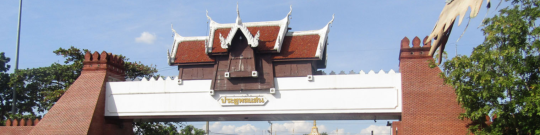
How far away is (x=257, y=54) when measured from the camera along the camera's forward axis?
18544mm

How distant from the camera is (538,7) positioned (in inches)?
496

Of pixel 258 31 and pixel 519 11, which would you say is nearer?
pixel 519 11

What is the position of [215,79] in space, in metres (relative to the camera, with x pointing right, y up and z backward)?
(-2.01, -0.44, -18.35)

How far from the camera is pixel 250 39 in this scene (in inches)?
710

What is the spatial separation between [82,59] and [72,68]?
0.80m

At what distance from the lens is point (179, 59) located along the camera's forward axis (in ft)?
64.2

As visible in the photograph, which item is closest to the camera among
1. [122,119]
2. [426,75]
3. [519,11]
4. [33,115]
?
[519,11]

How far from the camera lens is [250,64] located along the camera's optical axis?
1807cm

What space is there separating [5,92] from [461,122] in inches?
1051

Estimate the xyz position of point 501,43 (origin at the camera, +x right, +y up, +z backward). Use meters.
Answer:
(6.07, 0.62, -13.24)

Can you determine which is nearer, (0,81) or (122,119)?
(122,119)

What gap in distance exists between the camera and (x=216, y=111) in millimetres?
18146

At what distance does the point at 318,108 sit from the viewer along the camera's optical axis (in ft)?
57.0

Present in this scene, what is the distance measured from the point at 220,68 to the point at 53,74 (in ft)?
42.3

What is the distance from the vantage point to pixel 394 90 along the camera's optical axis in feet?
55.2

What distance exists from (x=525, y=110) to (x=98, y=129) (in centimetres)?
1434

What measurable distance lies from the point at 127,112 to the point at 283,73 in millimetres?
6165

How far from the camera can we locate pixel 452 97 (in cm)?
1611

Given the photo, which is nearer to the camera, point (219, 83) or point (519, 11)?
point (519, 11)

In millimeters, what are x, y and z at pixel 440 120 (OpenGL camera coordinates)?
(5362, -1663, -15883)

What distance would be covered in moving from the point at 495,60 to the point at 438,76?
346cm

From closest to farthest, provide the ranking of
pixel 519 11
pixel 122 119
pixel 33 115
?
pixel 519 11 → pixel 122 119 → pixel 33 115
